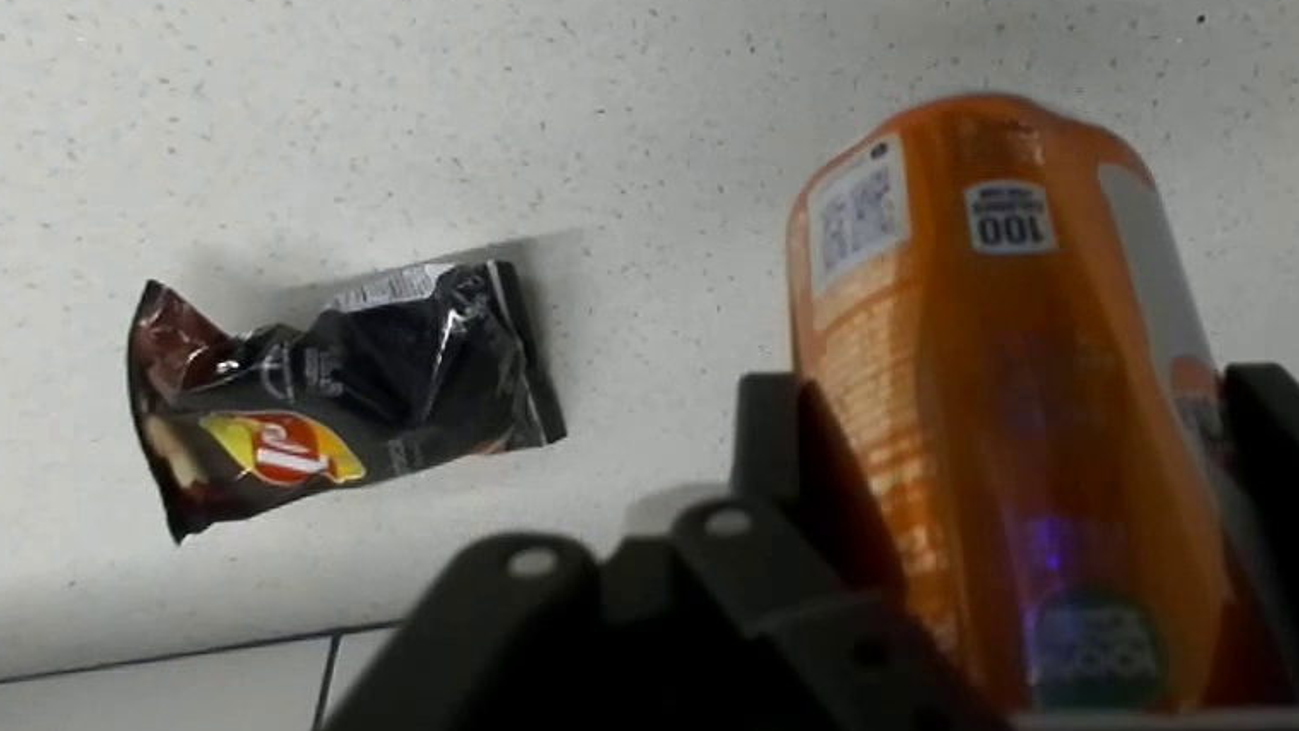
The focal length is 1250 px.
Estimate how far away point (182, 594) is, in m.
0.618
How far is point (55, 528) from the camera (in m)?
0.580
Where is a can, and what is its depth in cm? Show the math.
Location: (1003, 302)
Opposite edges: (836, 487), (1215, 371)
Size in pixels = √((1215 - 836)² + (487 - 371)²) = 396 px
Real size ≈ 4.7 cm
Depth = focal length × real size / size in pixels = 1250 × 4.7 / 396 = 14.8 cm
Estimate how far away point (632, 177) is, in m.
0.454
